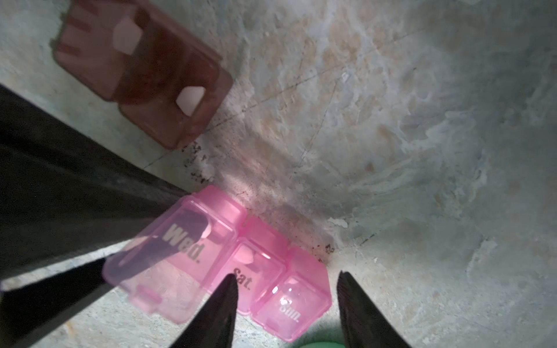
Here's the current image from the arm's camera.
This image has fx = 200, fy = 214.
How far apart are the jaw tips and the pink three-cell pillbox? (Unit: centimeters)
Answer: 4.3 centimeters
